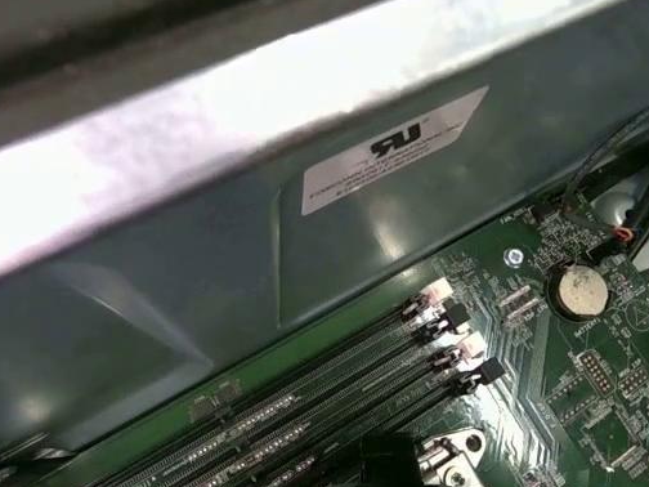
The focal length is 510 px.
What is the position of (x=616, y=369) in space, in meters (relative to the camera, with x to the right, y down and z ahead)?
(0.108, 0.047, 0.181)

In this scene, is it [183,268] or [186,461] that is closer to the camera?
[183,268]

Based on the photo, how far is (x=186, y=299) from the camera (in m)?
0.088

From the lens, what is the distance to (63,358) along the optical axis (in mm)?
85

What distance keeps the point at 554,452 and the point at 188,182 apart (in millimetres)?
167

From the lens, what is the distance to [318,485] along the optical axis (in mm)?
159

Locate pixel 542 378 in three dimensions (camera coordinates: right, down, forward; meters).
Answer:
(0.078, 0.048, 0.177)

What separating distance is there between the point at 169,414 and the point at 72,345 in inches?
3.51

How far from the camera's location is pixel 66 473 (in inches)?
6.06

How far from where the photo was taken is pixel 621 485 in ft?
0.550

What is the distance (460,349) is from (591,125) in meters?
0.078

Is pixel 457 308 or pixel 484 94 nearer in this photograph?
pixel 484 94

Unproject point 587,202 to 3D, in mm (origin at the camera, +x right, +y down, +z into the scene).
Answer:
(107, -17, 202)

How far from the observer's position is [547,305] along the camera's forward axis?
18.6 cm

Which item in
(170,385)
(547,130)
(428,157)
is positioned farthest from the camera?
(170,385)

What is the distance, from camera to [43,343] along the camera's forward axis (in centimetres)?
7.5

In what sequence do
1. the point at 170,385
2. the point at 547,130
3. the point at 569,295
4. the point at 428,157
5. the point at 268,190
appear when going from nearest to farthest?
the point at 268,190
the point at 428,157
the point at 547,130
the point at 170,385
the point at 569,295

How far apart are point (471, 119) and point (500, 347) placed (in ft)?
0.394

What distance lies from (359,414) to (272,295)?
0.233ft

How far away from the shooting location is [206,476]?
15.7 cm

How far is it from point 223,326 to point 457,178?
0.063 metres

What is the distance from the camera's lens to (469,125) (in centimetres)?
8.3

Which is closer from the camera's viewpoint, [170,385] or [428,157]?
[428,157]
